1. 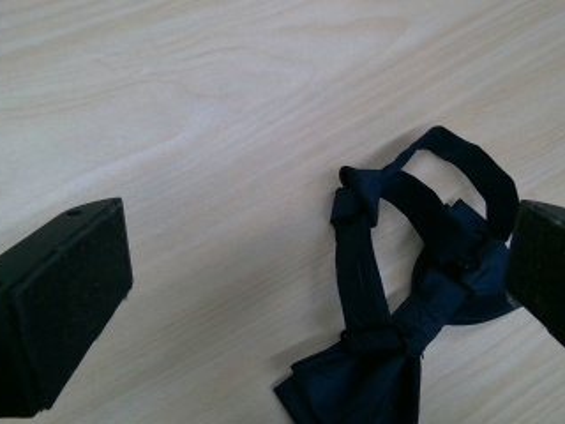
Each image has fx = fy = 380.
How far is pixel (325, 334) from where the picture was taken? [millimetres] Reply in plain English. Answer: Maybe 156 millimetres.
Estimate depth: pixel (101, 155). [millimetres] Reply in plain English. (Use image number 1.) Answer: That's 157 millimetres.
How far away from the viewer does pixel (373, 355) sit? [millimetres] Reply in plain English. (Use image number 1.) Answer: Its depth is about 143 millimetres.
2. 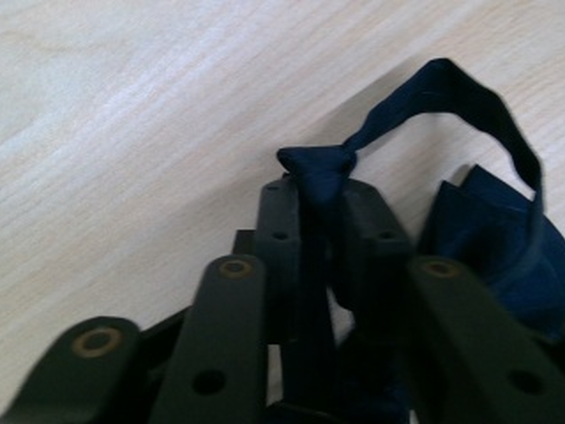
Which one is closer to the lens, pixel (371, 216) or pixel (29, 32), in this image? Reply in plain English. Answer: Pixel (371, 216).
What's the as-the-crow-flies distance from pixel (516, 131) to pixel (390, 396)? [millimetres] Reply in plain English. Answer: That's roughly 74 millimetres.
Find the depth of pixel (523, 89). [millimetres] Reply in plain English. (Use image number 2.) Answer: The camera is 113 millimetres from pixel (523, 89).
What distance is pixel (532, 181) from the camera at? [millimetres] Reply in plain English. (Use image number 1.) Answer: It's roughly 187 millimetres from the lens.
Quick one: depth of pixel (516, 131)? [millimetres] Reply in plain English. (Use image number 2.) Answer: About 90 millimetres from the camera.
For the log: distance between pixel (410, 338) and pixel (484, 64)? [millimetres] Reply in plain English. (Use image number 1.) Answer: Somewhere around 146 millimetres.
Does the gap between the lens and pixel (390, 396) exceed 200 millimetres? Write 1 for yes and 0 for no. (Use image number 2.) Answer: 0
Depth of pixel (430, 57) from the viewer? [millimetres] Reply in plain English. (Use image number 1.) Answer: Maybe 191 millimetres.
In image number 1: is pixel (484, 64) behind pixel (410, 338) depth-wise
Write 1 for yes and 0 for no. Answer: 1
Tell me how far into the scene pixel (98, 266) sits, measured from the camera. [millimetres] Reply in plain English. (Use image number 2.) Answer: Its depth is about 111 millimetres.
